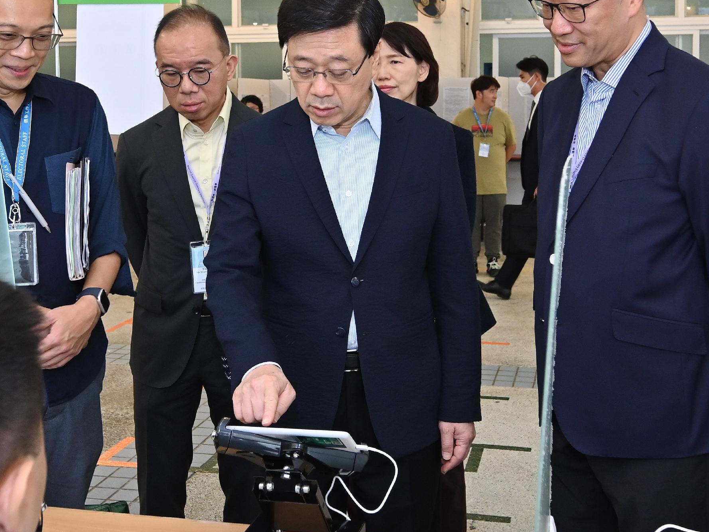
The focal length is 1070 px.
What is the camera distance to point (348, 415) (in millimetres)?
2215

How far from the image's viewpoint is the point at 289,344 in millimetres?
2206

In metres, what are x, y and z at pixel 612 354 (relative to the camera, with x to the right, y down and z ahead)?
(0.49, 0.17, 2.04)

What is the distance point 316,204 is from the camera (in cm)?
217

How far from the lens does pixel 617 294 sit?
203cm

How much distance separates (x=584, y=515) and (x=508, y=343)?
460cm

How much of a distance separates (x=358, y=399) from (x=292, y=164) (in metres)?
0.51

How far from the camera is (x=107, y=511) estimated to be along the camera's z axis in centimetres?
230

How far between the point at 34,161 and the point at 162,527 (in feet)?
2.98

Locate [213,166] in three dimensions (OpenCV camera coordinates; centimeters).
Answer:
(-39, -28, 299)

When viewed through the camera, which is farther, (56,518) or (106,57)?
(106,57)

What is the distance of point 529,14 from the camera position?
12.2 metres

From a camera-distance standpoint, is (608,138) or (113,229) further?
(113,229)

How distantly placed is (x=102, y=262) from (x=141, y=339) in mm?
604

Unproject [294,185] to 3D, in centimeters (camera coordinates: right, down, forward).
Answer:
(-12, -16, 218)

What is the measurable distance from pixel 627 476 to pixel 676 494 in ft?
0.31

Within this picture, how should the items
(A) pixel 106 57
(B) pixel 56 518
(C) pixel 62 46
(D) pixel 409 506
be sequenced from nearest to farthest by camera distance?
(B) pixel 56 518, (D) pixel 409 506, (A) pixel 106 57, (C) pixel 62 46

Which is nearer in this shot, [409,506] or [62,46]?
[409,506]

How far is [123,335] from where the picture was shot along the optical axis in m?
7.07

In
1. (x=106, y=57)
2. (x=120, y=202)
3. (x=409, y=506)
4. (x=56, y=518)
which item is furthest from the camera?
(x=106, y=57)

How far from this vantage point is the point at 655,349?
2.01 metres

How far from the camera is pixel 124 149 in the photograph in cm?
309

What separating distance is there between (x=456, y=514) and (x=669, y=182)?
1204 mm
